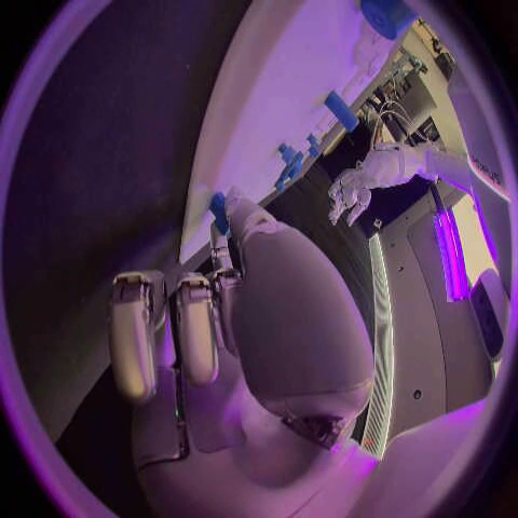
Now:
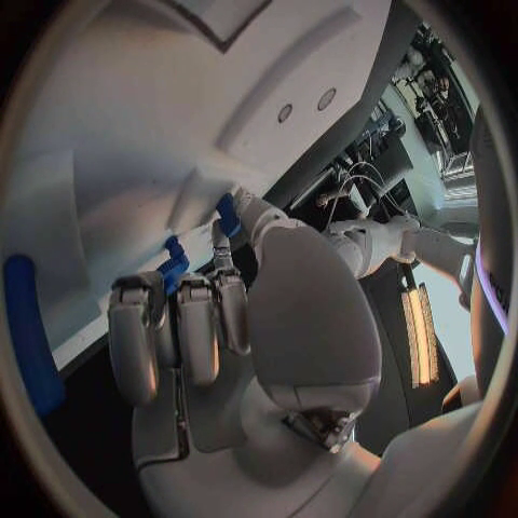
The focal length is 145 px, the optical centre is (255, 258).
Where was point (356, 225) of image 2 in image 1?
[390, 144]
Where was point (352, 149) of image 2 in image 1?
[378, 90]
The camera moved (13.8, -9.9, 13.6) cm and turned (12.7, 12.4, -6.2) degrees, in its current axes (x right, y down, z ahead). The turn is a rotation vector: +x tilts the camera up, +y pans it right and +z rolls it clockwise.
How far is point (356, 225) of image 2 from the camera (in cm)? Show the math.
In image 1: (390, 144)
Lens distortion: too large to triangulate
Estimated depth ~ 26.0 cm
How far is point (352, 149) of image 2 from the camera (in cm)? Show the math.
In image 1: (378, 90)
Lens distortion: too large to triangulate
Estimated depth ~ 49.6 cm
